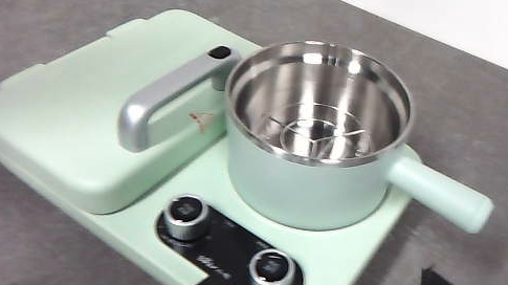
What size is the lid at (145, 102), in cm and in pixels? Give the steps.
Actual size ~ 25.9 cm
Edge pixels: (16, 167), (257, 47)
Size in the image = sqrt((257 - 16)**2 + (167 - 47)**2) = 269 px
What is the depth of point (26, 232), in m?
0.429
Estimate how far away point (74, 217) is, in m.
0.400
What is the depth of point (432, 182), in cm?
37.1
